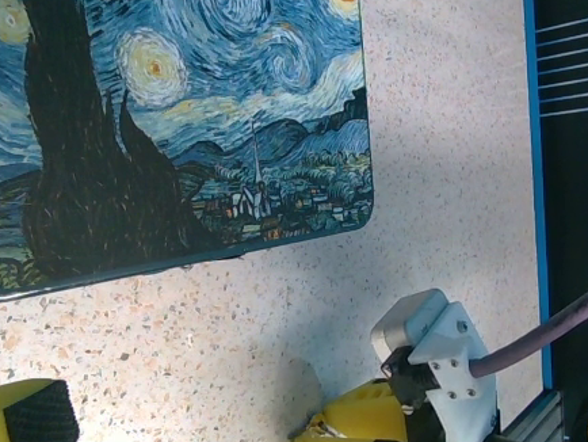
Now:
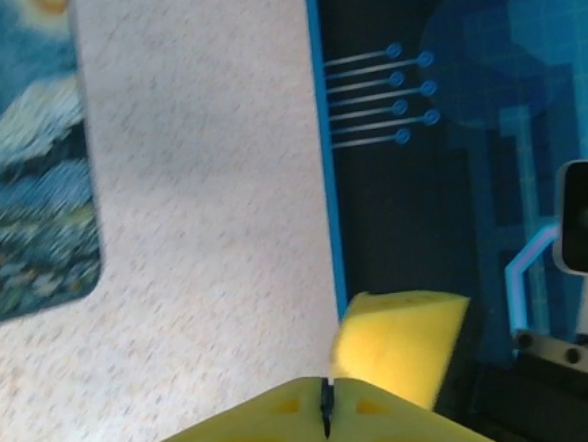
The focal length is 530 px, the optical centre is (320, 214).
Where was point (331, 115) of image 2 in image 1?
[541, 84]
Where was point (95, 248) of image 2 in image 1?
[369, 189]
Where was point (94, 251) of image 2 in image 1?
[368, 191]
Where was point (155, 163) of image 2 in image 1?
[388, 127]
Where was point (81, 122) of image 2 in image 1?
[363, 88]
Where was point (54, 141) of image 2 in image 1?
[346, 102]
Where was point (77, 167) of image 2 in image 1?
[359, 124]
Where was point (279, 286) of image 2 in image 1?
[485, 249]
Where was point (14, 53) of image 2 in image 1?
[325, 34]
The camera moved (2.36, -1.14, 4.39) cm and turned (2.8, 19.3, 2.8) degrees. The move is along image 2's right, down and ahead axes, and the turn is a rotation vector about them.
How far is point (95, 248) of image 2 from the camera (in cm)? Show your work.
Match in image 1: (369, 189)
Lens distortion: small
With the camera's turn undone = (369, 189) rotated by (-2.8, -19.3, -2.8) degrees = (187, 217)
Disparity in x = 187 − 95 = 92 px
Pixels from centre = 187 − 320 = -133 px
Depth = (focal length × move right − pixels from centre × move ahead) / disparity = (530 × 2.36 − (-133) × 4.39) / 92 = (1250.8 − (-583.87)) / 92 = 1834.67 / 92 = 19.9 cm
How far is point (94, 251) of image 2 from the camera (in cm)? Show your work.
Match in image 1: (368, 191)
Lens distortion: small
With the camera's turn undone = (368, 191) rotated by (-2.8, -19.3, -2.8) degrees = (186, 219)
Disparity in x = 186 − 94 = 92 px
Pixels from centre = 186 − 320 = -134 px
Depth = (focal length × move right − pixels from centre × move ahead) / disparity = (530 × 2.36 − (-134) × 4.39) / 92 = (1250.8 − (-588.26)) / 92 = 1839.06 / 92 = 20.0 cm
